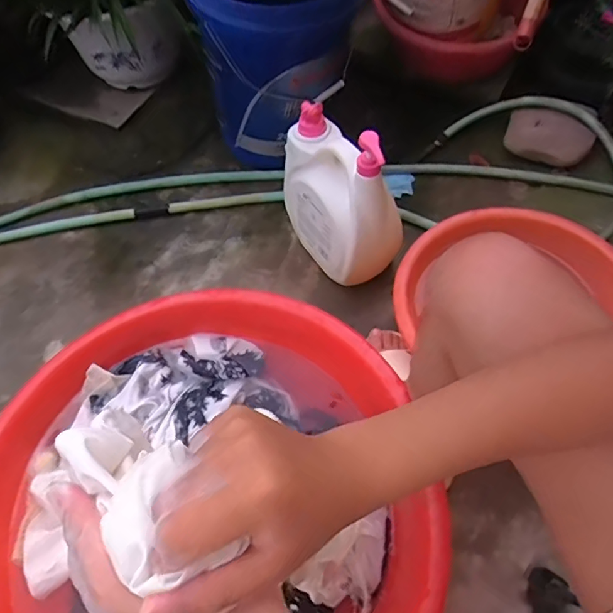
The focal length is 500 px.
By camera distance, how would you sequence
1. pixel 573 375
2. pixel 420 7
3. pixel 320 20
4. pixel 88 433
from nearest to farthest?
1. pixel 88 433
2. pixel 573 375
3. pixel 320 20
4. pixel 420 7

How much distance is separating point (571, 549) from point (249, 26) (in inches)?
34.51

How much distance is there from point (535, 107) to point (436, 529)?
878 millimetres

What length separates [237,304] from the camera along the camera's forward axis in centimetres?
72.9

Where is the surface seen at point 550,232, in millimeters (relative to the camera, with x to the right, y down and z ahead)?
(404, -123, 822)

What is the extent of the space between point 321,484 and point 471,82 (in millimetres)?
1094

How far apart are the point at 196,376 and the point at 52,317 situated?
1.312 feet

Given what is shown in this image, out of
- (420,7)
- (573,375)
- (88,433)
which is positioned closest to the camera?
(88,433)

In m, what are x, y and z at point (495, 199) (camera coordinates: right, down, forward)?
(0.389, -0.220, 1.022)

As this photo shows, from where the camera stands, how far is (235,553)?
20.7cm

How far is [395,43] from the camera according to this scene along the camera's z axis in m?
1.12

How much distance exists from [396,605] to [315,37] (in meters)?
0.91

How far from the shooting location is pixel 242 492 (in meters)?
0.20

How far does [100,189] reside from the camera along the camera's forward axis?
1.07 metres

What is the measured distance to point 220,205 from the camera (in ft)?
3.44

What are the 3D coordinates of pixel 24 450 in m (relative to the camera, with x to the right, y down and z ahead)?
(-0.367, 0.186, 0.644)

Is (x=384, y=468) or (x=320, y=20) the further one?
(x=320, y=20)

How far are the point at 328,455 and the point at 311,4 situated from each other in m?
0.85

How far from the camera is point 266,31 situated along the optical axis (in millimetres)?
878

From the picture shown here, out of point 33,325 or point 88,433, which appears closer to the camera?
point 88,433

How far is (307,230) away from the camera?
92.5cm

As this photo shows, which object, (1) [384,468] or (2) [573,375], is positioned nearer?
(1) [384,468]

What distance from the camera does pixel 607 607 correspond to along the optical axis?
389mm
